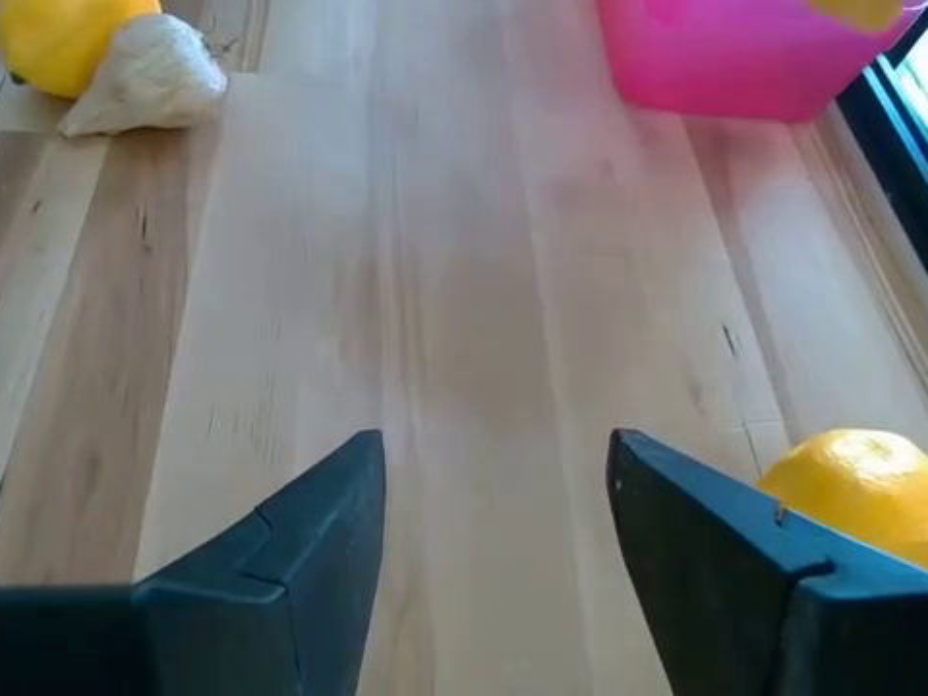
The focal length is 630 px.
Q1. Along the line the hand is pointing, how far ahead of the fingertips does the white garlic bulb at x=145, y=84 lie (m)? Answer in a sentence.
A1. Moving straight along its axis, the tool tip reaches the level of the white garlic bulb at x=145, y=84 after 0.169m.

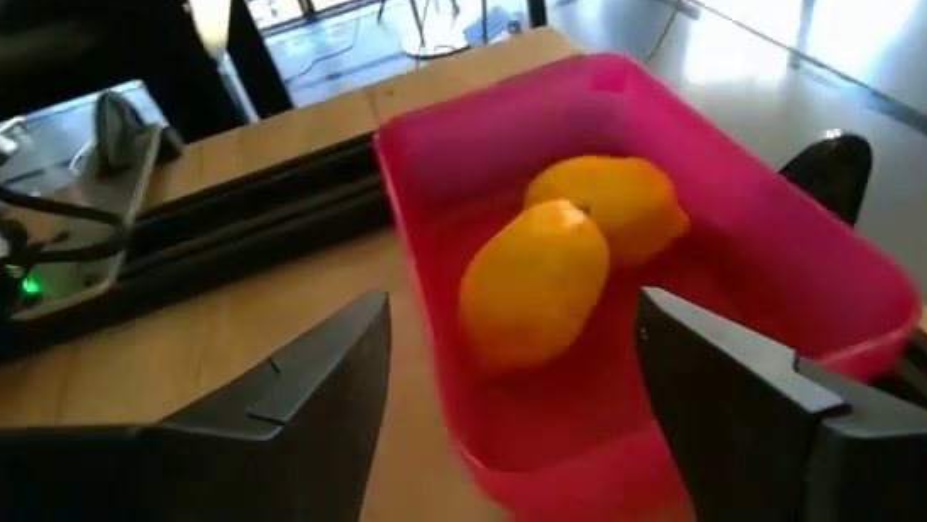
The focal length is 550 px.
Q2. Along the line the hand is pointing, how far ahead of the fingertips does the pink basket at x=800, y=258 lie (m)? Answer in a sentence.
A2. Moving straight along its axis, the tool tip reaches the level of the pink basket at x=800, y=258 after 0.064m.

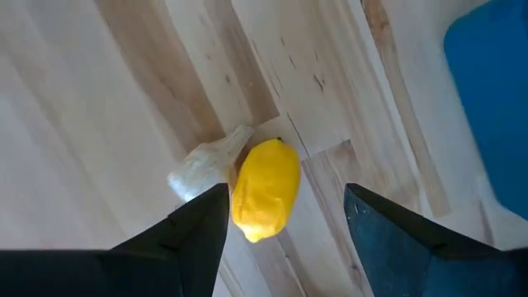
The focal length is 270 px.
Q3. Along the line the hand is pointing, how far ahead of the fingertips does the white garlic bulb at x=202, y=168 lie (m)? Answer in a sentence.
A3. Moving straight along its axis, the tool tip reaches the level of the white garlic bulb at x=202, y=168 after 0.063m.

